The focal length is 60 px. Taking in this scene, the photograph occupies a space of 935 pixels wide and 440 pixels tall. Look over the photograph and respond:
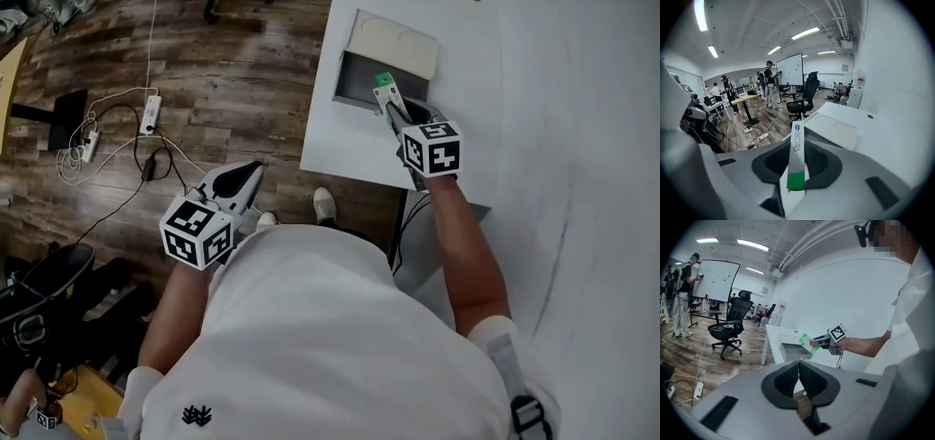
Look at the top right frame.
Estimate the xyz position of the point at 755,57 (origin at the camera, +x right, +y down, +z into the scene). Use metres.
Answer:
(-2.932, -3.564, 3.272)

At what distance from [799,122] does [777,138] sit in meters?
1.249

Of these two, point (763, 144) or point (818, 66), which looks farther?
point (818, 66)

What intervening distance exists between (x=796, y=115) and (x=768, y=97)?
1381 mm

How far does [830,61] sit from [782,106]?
5.251m

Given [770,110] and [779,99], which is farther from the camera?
[779,99]

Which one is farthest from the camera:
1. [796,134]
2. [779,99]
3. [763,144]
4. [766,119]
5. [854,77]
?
[779,99]

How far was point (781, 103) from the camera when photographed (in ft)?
9.166

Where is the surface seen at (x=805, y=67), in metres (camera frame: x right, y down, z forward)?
(0.756, -4.007, 5.708)

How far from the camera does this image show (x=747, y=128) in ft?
4.441

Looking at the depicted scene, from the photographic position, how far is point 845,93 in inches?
78.88

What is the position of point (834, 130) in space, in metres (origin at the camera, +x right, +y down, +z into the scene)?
(0.158, 0.094, 0.248)

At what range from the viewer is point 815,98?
321.2cm

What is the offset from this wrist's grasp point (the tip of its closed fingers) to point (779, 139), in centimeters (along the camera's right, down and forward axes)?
(-34.7, 53.2, 104.5)

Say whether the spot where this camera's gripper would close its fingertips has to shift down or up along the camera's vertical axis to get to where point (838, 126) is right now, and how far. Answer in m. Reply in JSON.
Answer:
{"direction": "down", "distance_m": 0.029}

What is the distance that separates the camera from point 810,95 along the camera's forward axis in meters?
1.332

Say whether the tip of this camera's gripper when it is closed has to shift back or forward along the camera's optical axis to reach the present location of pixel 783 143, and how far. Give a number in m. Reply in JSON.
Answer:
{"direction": "back", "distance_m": 0.018}

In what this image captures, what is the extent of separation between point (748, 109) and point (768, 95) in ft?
4.202

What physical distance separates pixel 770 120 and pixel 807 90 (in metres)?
1.254

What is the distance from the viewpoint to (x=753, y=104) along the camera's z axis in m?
2.999

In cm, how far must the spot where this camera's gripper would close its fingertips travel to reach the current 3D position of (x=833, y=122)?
26.0

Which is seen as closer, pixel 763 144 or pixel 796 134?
pixel 796 134

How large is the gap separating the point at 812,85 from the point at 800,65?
0.747 m

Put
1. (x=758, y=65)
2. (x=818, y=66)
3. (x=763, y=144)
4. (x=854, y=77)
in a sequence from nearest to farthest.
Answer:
(x=763, y=144) → (x=854, y=77) → (x=758, y=65) → (x=818, y=66)

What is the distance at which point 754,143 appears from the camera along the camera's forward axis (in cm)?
102.7

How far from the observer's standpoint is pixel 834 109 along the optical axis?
1.888 feet

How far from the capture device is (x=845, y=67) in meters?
3.759
